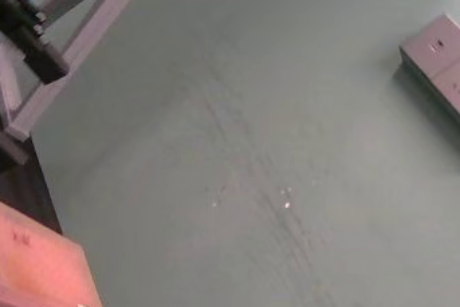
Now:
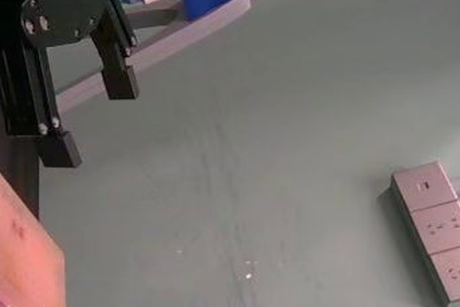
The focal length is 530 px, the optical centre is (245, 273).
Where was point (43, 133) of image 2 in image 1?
out of view
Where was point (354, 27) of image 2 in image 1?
out of view
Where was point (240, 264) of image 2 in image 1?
[276, 196]
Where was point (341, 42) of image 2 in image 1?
out of view
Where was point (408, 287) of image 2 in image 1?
[452, 158]
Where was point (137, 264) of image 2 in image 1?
[179, 230]
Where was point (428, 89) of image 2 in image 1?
out of view
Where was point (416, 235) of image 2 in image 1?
[444, 101]
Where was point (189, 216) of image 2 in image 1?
[212, 166]
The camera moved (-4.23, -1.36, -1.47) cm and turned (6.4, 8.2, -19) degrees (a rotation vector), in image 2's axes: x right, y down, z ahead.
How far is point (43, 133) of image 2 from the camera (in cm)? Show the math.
In image 1: out of view, so can't triangulate
Depth ≈ 23.9 cm
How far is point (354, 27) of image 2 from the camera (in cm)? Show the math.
In image 1: out of view, so can't triangulate
Depth ≈ 113.0 cm
